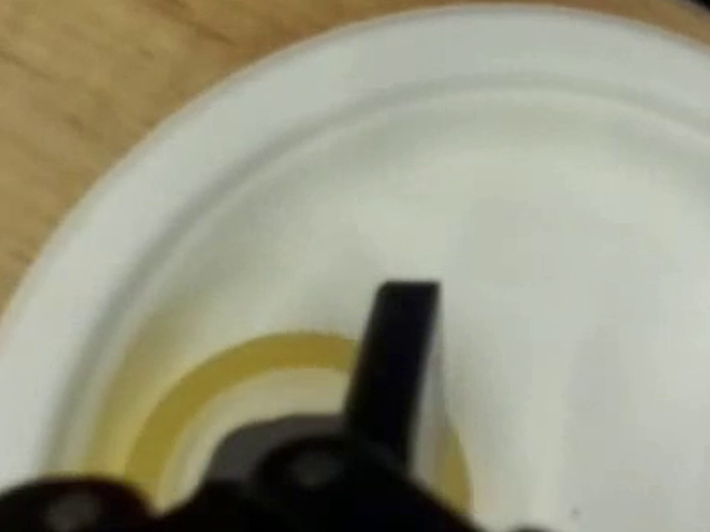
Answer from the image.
camera depth of the spot at 197,391 - 19.2 centimeters
camera depth of the spot at 236,387 - 19.3 centimeters
camera depth of the spot at 454,344 - 19.8 centimeters
camera depth of the spot at 284,197 - 19.4 centimeters
camera depth of the spot at 106,304 - 18.6 centimeters
camera depth of the spot at 523,443 - 19.8 centimeters
the spot at 69,155 camera range - 20.7 centimeters
